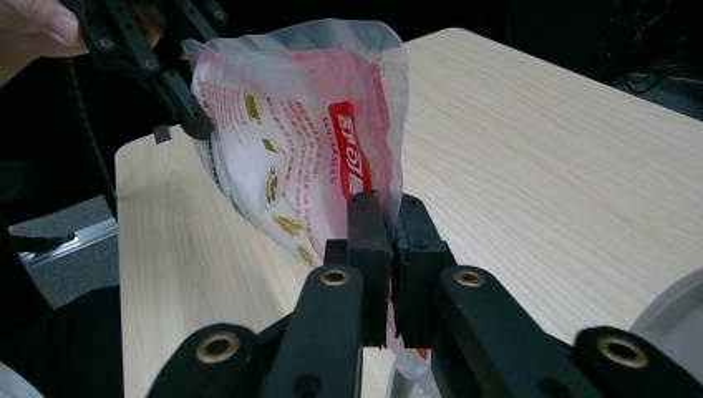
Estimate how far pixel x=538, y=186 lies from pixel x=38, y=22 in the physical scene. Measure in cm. 39.5 cm
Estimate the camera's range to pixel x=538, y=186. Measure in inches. 13.7 in
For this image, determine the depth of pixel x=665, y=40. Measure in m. 1.526 m
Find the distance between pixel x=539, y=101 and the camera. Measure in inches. 17.7 in
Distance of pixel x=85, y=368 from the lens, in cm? 34.4 cm
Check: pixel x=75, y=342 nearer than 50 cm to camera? yes
